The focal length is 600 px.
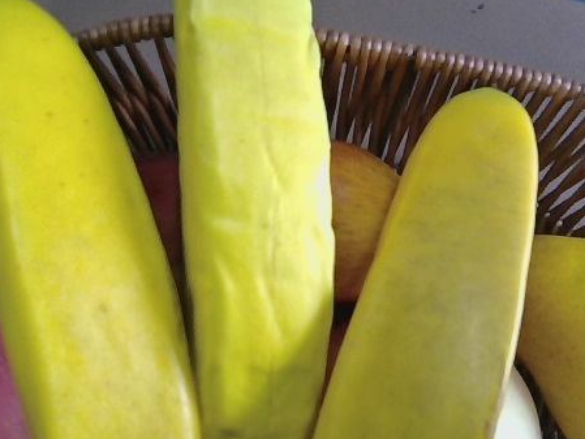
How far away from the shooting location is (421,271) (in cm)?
14.2

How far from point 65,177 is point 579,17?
0.199 metres

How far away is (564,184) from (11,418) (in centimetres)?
18.9

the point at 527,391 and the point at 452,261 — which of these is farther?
the point at 527,391

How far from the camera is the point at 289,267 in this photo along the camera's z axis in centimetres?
13.8

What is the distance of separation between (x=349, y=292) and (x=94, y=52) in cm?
10.4

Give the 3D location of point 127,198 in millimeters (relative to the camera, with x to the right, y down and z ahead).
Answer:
(-39, -5, 143)

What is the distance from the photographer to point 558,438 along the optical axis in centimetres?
20.3

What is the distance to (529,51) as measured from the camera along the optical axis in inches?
9.07

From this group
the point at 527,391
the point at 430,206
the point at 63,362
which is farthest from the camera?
the point at 527,391

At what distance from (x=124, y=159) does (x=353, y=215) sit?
0.063 metres

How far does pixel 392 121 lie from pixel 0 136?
0.121m

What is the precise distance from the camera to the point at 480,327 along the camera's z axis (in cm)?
13.6

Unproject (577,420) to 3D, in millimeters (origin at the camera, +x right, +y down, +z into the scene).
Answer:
(88, 62, 179)

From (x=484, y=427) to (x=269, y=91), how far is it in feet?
0.298

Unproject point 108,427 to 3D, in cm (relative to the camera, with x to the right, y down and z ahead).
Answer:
(-3.9, 4.4, 12.7)

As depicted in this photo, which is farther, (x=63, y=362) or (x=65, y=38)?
(x=65, y=38)

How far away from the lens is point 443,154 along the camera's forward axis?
0.158 meters

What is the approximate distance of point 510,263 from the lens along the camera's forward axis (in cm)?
14.2

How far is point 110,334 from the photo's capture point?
0.130m

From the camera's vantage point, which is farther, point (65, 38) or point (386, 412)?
point (65, 38)

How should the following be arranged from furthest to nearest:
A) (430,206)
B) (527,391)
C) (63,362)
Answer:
(527,391), (430,206), (63,362)

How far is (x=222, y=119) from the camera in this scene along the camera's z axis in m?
0.140
